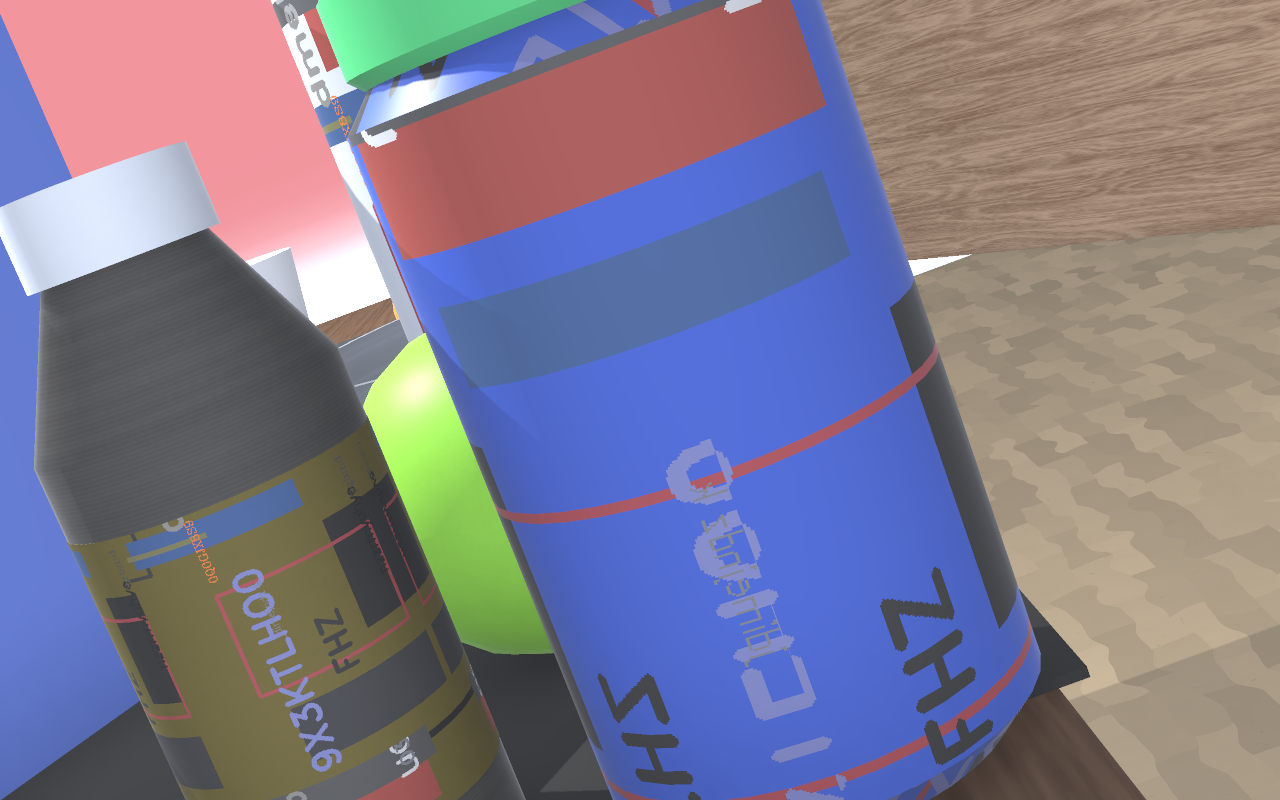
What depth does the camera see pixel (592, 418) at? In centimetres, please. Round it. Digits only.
21

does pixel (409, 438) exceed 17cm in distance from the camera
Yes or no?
Yes.

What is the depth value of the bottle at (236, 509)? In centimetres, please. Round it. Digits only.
23

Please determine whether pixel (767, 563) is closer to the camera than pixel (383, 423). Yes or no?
Yes.

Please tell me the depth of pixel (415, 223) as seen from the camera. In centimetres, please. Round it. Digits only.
22

